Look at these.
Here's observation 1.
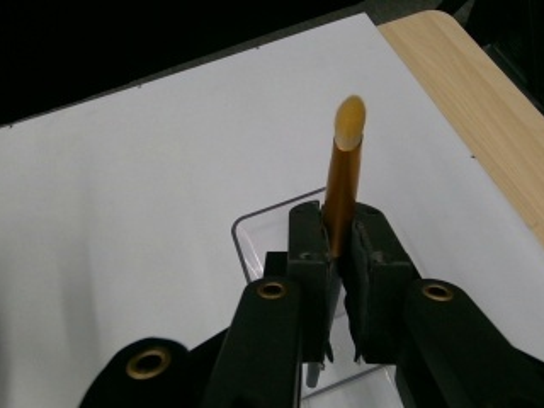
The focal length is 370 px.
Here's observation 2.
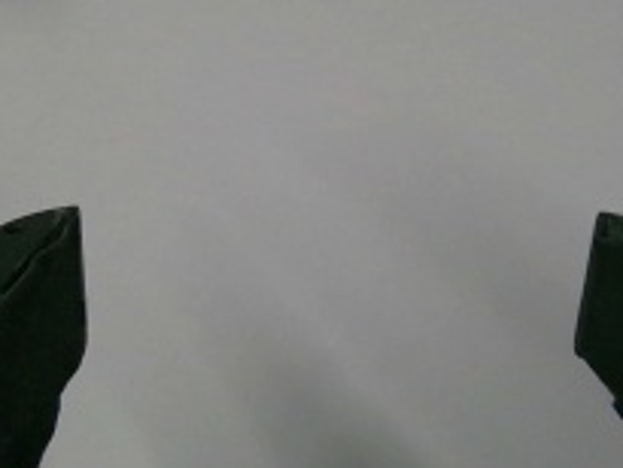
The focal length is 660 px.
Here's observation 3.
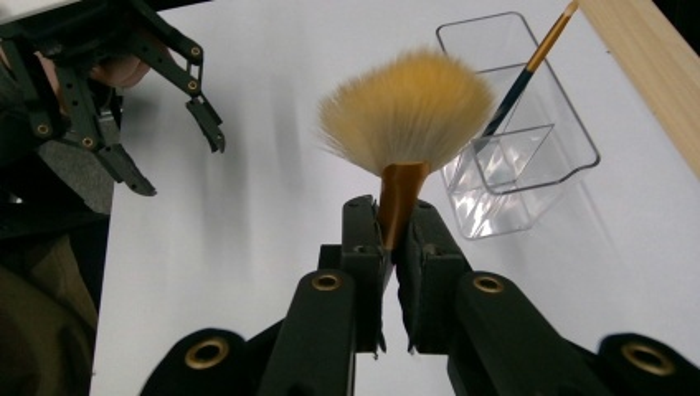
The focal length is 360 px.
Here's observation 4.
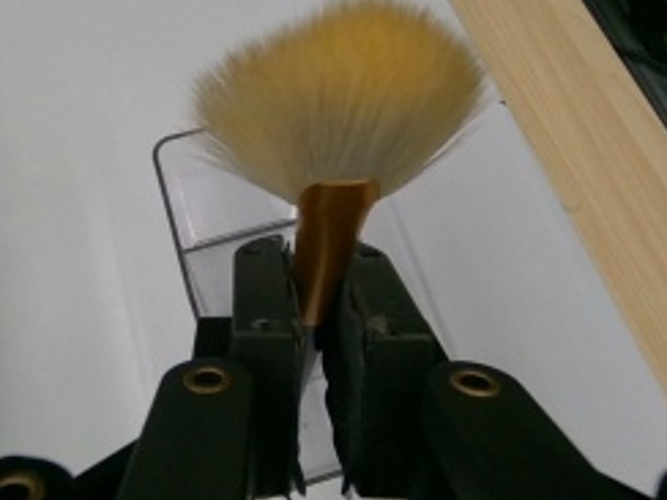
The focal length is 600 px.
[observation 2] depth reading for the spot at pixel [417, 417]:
16 centimeters
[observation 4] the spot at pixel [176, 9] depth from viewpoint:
36 centimeters
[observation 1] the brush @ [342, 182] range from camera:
9 centimeters
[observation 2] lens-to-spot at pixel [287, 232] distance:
19 centimeters
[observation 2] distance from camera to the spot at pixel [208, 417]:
17 centimeters
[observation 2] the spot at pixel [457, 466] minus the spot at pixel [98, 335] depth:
-3 centimeters
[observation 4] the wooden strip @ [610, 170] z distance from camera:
38 centimeters
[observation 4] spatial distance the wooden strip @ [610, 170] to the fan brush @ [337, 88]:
35 centimeters
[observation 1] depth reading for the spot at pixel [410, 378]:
7 centimeters
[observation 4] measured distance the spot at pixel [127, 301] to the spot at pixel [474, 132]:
22 centimeters
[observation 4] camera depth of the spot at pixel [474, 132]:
35 centimeters
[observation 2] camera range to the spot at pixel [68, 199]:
22 centimeters
